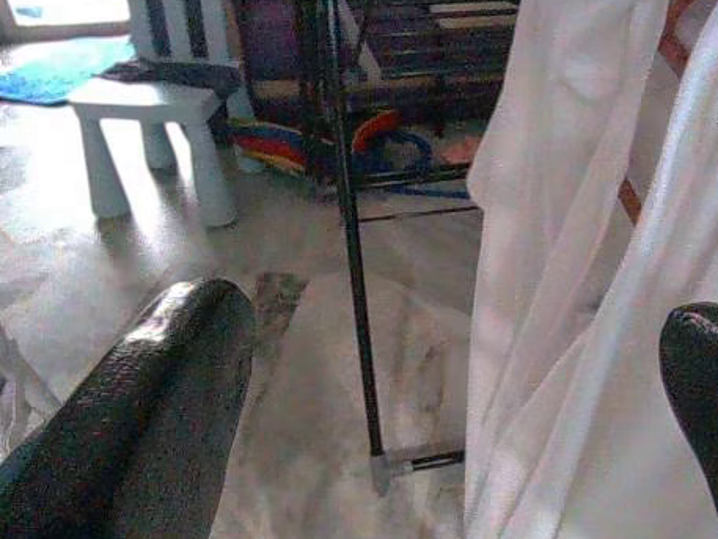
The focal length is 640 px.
Query: Find the depth of the spot at <578, 62>. Give it in millimetres. Digits only.
Result: 298
Query: Find the depth of the spot at <8, 256>. Give it in millimetres. Digits only.
Result: 1364
Query: Find the depth of the spot at <252, 473>. Give it in millimetres. Digits only.
Result: 957
Query: Find the depth of the spot at <690, 429>. Give it in millimetres. Digits only.
Result: 90
Query: Find the depth of the spot at <201, 101>. Give it in millimetres. Digits only.
Result: 1299
Query: Find the depth of the spot at <151, 404>. Give it in millimetres. Digits only.
Result: 68
Query: Check whether the distance from the camera to the spot at <699, 102> exceeds 100 mm. (Y/N)
Result: Y
